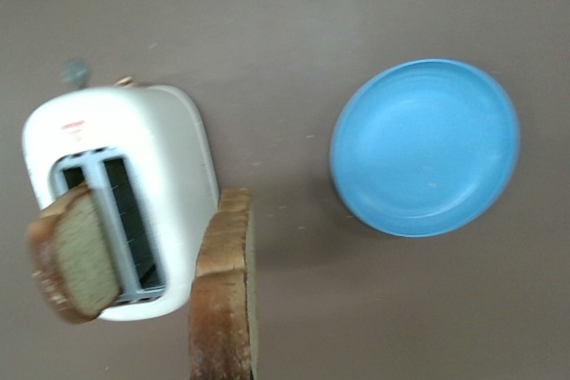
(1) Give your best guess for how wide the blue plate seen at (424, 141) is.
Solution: About 20.2 centimetres.
